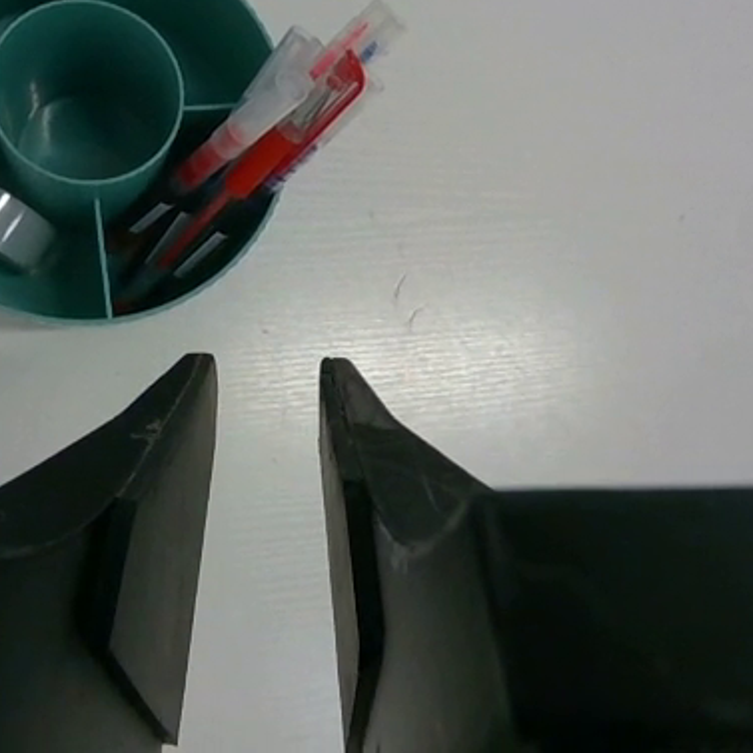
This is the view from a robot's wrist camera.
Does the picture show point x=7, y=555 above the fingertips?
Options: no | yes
no
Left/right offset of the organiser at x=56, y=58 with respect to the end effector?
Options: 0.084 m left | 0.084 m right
0.084 m left
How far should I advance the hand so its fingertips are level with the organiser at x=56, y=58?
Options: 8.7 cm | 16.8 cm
16.8 cm
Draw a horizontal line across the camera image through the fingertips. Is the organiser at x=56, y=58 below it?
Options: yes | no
no
